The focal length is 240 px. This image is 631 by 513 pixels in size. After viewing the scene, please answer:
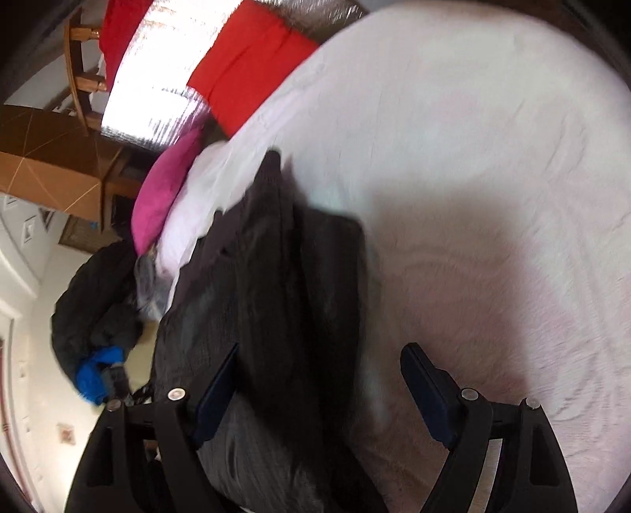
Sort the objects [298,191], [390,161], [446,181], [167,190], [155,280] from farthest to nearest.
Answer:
[155,280] → [167,190] → [298,191] → [390,161] → [446,181]

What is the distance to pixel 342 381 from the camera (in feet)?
0.389

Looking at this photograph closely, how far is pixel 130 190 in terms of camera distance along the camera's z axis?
0.781m

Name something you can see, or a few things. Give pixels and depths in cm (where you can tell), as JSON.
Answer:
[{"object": "white blanket", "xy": [473, 197], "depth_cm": 9.9}, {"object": "brown box", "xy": [47, 169]}]

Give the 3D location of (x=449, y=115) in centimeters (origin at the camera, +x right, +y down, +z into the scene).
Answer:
(8.4, -10.3, 11.4)

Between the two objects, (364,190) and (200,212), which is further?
(200,212)

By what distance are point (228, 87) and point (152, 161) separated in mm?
618

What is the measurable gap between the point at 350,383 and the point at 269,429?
1.97 inches

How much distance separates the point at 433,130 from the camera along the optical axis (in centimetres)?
12.2

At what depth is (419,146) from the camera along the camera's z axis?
129 millimetres

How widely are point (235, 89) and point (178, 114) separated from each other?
382 mm

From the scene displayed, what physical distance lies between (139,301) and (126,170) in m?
0.595

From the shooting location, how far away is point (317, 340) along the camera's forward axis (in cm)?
12.4

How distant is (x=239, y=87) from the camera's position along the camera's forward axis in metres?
0.502

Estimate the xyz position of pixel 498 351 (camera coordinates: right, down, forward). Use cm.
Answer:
(7.5, 3.1, 7.7)

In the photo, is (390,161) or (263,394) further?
(390,161)

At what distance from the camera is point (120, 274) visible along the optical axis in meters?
0.716

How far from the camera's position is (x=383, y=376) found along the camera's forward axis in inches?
4.46
